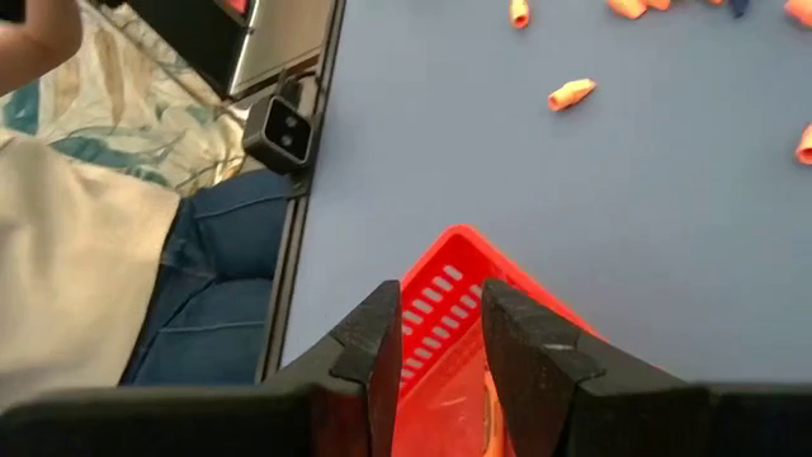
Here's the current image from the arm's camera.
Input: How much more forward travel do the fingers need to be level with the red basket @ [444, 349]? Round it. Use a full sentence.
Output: The approach-axis offset between the TCP and the red basket @ [444, 349] is 8cm.
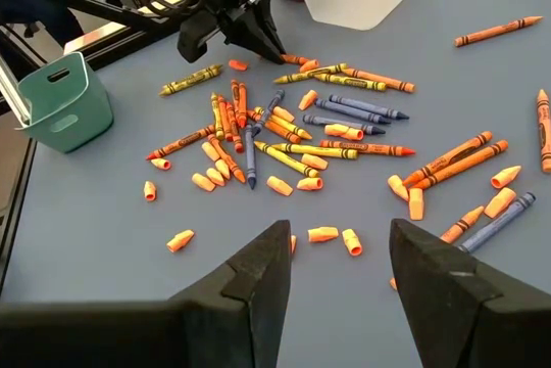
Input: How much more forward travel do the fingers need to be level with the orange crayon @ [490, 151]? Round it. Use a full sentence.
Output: The approach-axis offset between the TCP and the orange crayon @ [490, 151] is 17cm.
